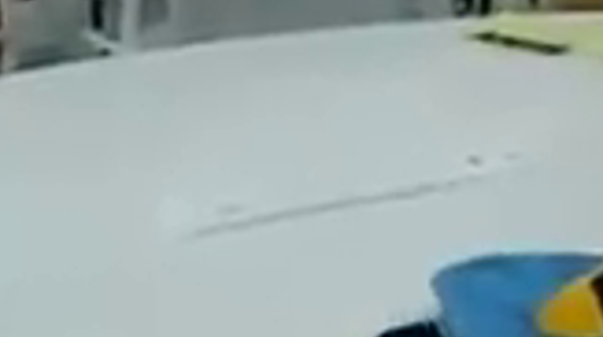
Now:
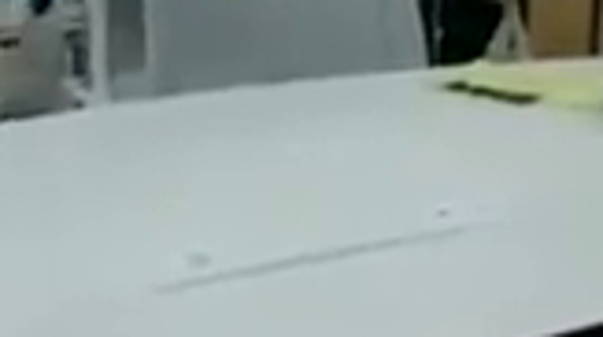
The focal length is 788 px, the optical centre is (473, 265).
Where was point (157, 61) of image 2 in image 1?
[180, 11]
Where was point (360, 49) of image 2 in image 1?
[383, 0]
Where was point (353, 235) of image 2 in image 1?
[380, 183]
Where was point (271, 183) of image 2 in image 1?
[295, 131]
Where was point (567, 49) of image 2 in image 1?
[591, 4]
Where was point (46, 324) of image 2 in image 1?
[62, 272]
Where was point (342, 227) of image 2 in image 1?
[368, 175]
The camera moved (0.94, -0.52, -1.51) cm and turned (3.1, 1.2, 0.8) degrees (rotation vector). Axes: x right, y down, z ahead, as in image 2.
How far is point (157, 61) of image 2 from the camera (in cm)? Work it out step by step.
Same point in image 1: (180, 11)
Lens distortion: too large to triangulate
Estimated depth ~ 103.9 cm
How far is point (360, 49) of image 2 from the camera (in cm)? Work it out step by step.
Same point in image 1: (383, 0)
Lens distortion: too large to triangulate
Estimated depth ~ 121.3 cm
